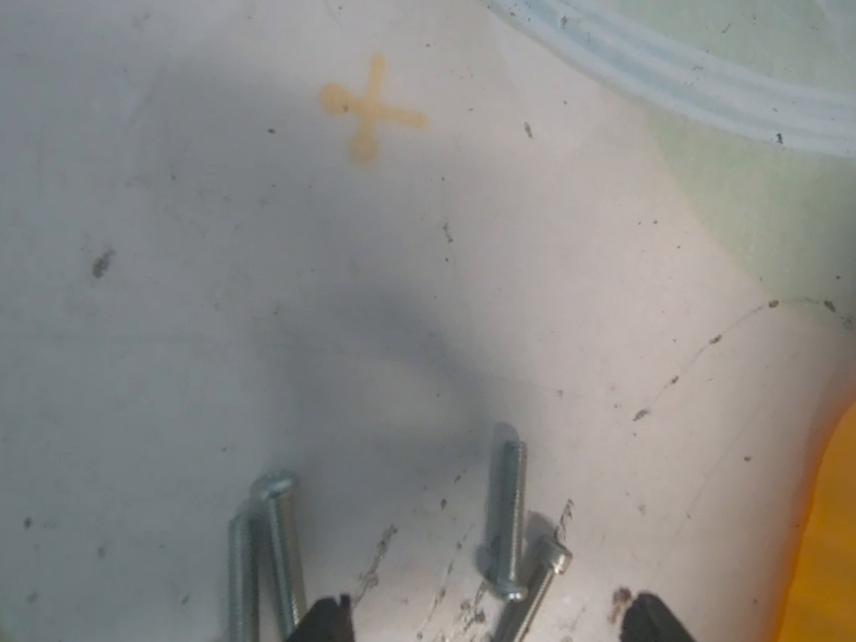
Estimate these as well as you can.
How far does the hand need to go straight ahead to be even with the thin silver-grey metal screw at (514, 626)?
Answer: 1.7 cm
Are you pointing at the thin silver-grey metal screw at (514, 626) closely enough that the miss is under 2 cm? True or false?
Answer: false
